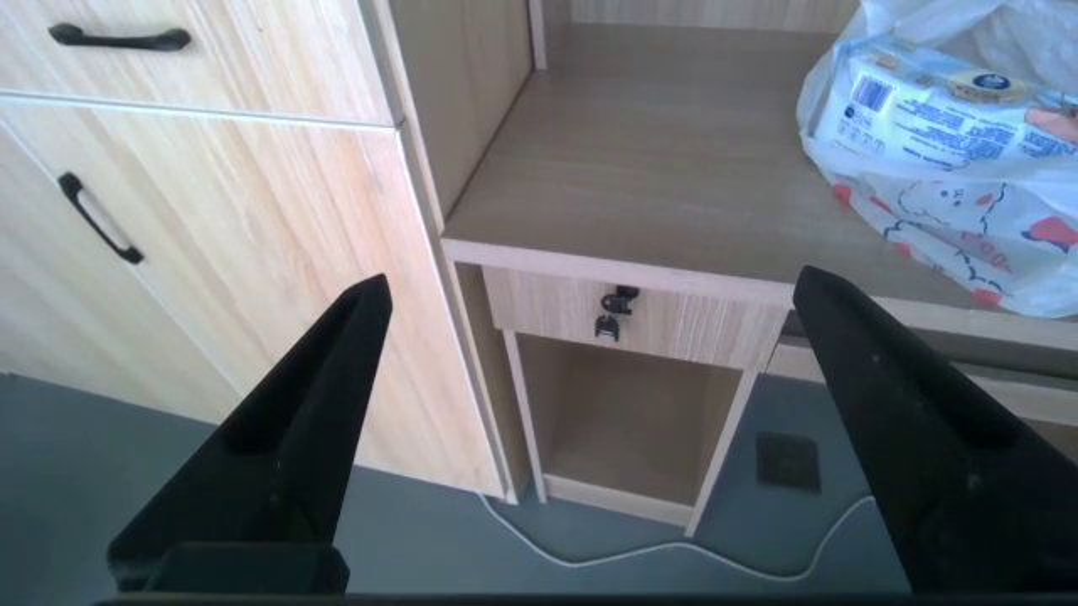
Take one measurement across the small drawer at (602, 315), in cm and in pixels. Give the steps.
Actual size ~ 28.2 cm
Opposite edges: (491, 299), (775, 340)
Apparent size = sqrt((775 - 491)**2 + (340 - 299)**2) = 287 px
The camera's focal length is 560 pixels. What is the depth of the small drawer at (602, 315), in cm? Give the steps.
Distance from the camera = focal length * actual size / apparent size = 560 * 28.2 / 287 = 55.0 cm
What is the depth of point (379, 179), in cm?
47.5
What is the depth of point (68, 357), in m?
0.999
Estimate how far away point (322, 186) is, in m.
0.497
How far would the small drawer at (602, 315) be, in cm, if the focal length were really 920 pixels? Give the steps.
Distance from the camera = focal length * actual size / apparent size = 920 * 28.2 / 287 = 90.4 cm
